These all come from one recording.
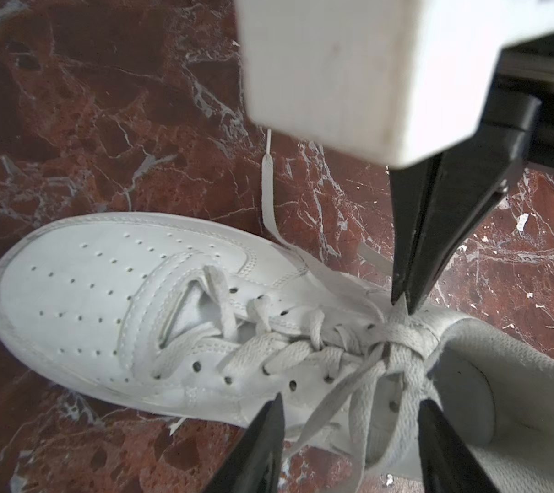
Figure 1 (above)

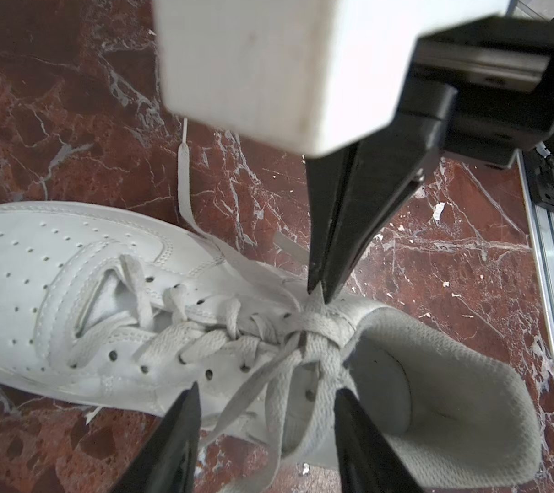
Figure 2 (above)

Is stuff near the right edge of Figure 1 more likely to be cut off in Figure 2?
no
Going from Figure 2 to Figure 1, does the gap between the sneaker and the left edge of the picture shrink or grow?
grow
